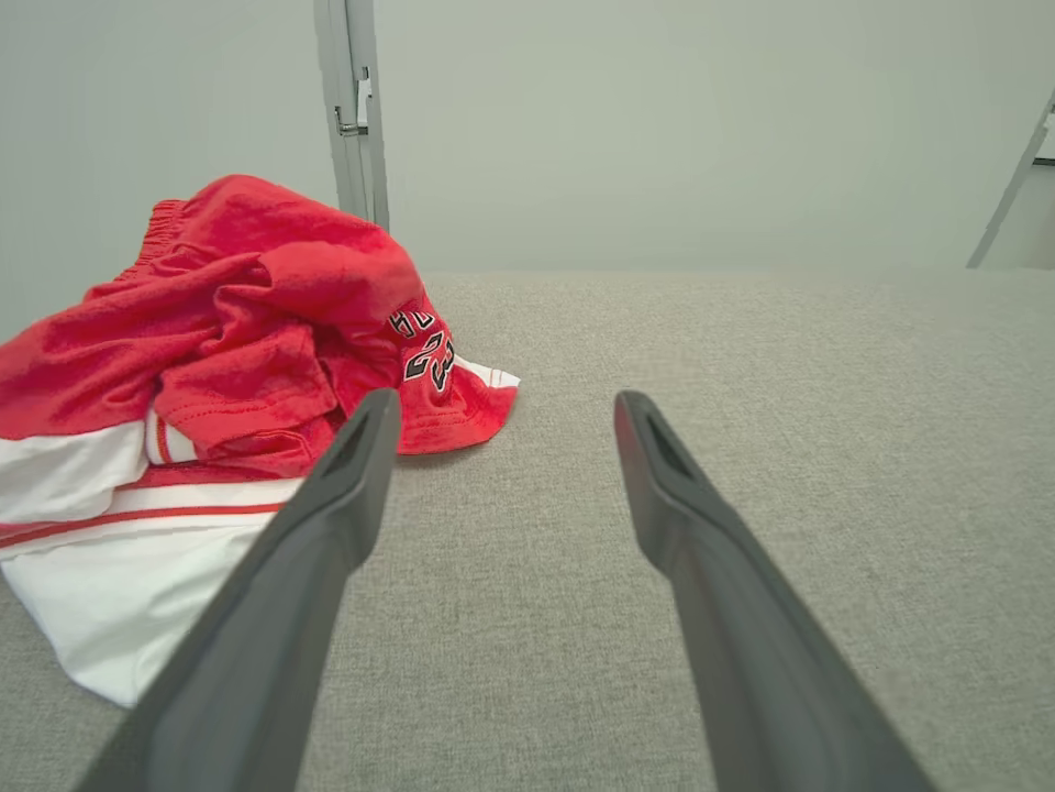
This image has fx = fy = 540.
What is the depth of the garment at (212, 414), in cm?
20.9
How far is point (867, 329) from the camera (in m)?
0.385
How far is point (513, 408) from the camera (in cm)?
28.4
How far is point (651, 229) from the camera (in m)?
0.750
